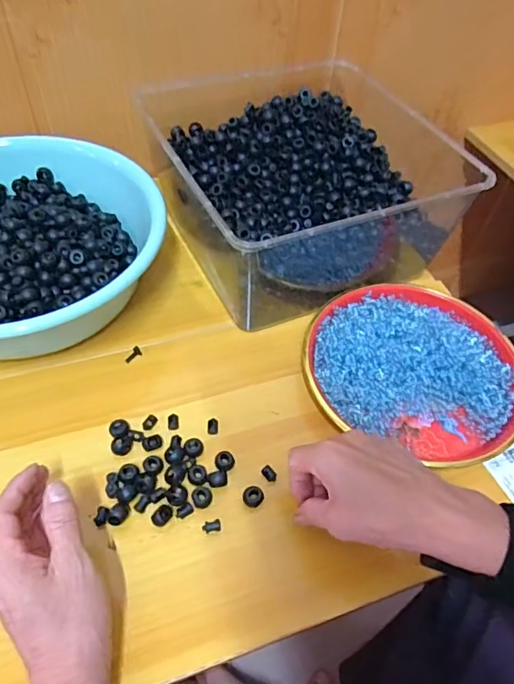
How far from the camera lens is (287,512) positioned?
1.433 feet

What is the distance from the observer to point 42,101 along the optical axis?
0.57 metres

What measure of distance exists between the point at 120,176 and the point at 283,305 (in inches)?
8.52

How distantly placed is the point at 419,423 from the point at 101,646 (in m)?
0.32

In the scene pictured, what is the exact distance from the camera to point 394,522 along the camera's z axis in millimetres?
337

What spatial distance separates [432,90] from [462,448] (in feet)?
1.71

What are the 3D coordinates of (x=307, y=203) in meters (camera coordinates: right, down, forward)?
(0.060, -0.165, 0.612)

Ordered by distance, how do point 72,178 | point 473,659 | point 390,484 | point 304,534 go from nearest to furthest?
point 390,484
point 304,534
point 473,659
point 72,178

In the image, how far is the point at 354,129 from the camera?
62.0 cm

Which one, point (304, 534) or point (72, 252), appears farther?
point (72, 252)

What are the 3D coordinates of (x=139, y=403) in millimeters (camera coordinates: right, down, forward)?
(-126, 66, 550)

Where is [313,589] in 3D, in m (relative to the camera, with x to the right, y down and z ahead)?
(0.044, 0.195, 0.404)

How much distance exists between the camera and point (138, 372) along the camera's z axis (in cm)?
55.4

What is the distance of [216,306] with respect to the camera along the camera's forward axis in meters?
0.57

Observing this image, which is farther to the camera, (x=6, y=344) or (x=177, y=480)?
(x=6, y=344)

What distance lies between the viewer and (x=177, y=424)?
0.47m

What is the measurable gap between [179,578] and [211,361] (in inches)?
8.97

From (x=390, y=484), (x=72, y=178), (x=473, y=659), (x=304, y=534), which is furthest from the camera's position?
(x=72, y=178)

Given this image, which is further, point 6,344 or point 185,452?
point 6,344

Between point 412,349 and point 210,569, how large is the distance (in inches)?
10.86

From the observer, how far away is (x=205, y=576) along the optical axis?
1.323 ft

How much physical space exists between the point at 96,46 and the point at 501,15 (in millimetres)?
518

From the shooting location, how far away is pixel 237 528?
16.78 inches
